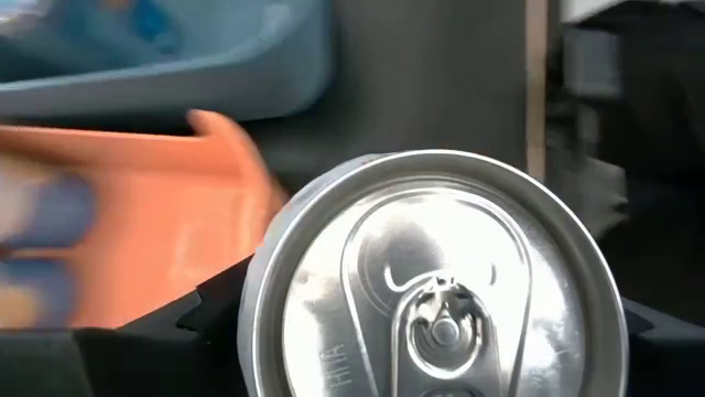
camera-to-point at (310, 199) distance (mm): 67
the point at (413, 222) depth estimate (mm): 68
the point at (260, 351) depth (mm): 59
the point at (543, 195) depth (from camera) (mm): 69
